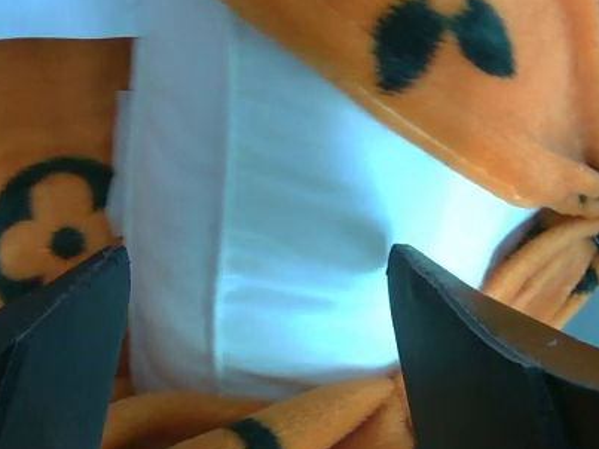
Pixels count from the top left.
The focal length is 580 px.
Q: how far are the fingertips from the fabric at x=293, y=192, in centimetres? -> 2
